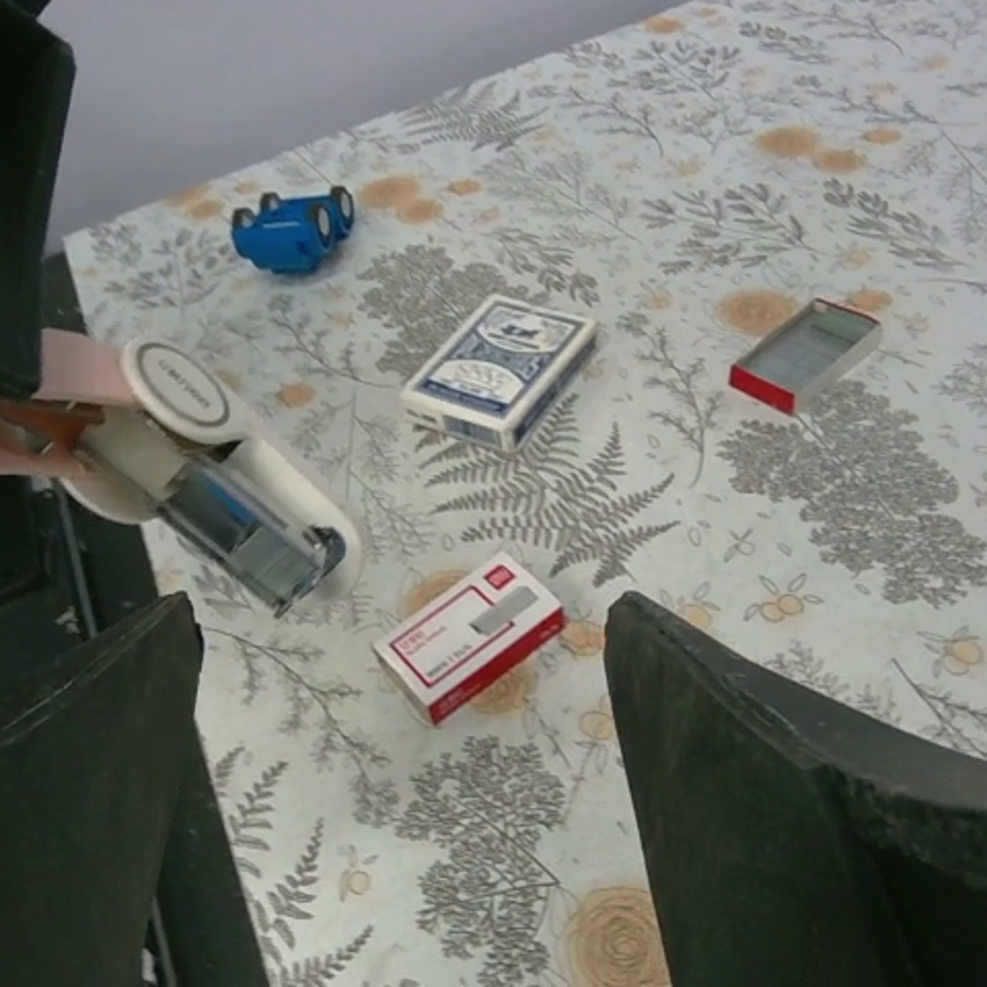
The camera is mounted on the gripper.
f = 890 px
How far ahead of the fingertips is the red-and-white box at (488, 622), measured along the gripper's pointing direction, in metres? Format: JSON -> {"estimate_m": 0.106}
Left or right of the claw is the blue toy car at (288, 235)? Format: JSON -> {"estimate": "left"}
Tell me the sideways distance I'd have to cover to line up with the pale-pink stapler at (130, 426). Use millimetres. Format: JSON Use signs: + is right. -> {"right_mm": -50}
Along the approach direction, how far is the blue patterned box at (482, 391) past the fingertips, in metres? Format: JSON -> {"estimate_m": 0.239}
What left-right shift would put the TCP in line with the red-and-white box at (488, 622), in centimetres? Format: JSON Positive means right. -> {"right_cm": 3.4}
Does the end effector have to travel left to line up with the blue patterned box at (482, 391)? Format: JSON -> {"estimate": false}
